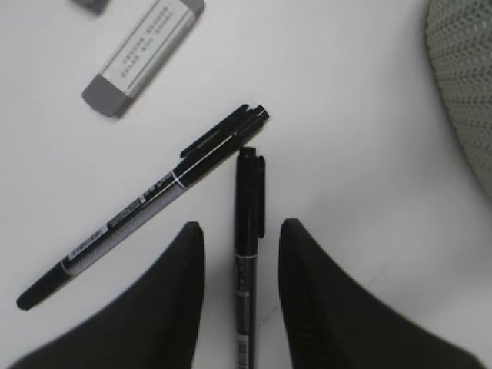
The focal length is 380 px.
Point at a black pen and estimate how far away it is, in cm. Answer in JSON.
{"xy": [233, 132], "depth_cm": 16.6}
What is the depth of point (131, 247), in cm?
17.8
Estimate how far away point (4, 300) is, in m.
0.177
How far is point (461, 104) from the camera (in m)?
0.157
